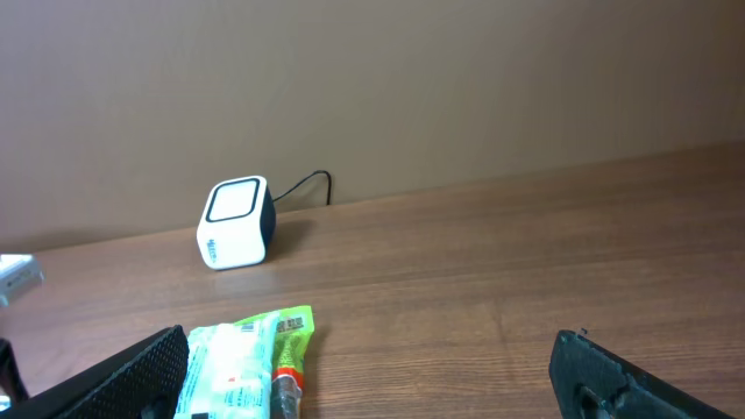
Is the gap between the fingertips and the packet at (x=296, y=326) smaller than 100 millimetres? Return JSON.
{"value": false}

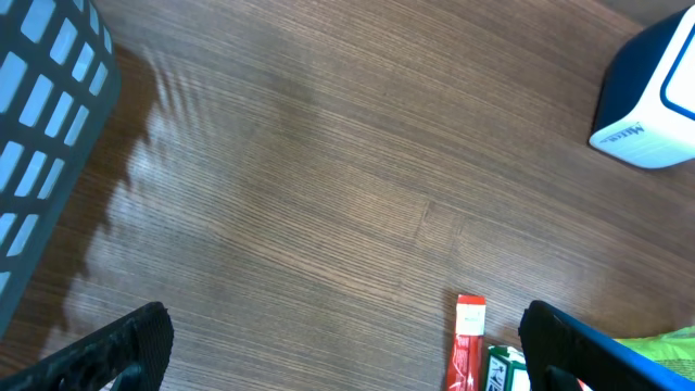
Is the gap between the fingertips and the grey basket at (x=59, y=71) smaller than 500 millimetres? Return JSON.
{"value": true}

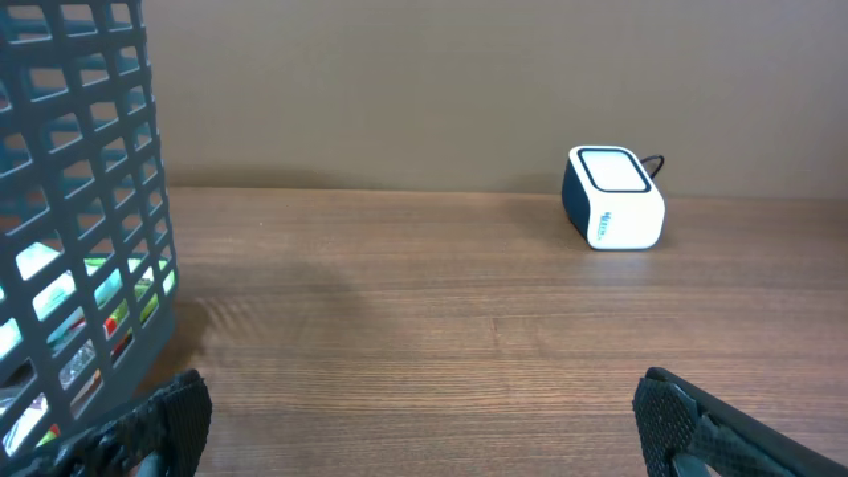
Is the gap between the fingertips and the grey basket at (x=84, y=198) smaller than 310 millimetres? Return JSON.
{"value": true}

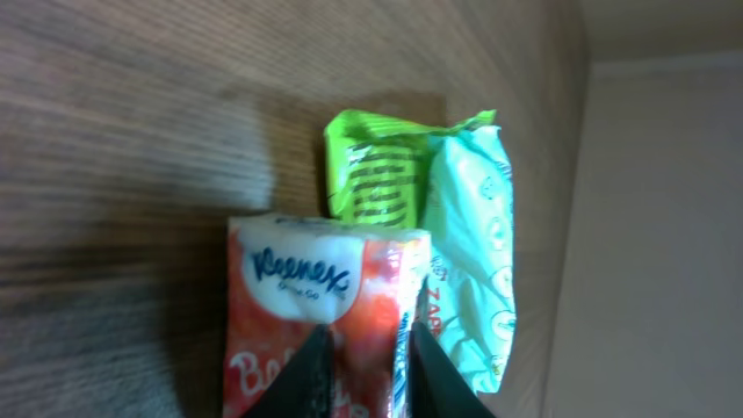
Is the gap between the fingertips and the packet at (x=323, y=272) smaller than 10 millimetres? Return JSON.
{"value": false}

